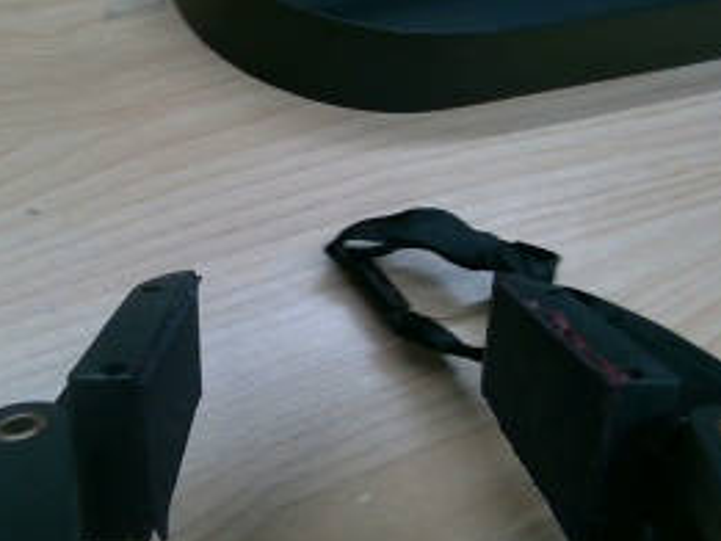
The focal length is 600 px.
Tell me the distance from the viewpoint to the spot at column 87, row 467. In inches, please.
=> roughly 2.7 in
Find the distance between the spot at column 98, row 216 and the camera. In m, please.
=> roughly 0.154 m
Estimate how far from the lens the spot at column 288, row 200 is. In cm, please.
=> roughly 17.0 cm
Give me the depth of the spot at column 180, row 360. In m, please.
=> roughly 0.087 m
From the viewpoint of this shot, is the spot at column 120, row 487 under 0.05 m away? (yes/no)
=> no
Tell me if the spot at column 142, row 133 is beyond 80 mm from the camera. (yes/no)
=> yes
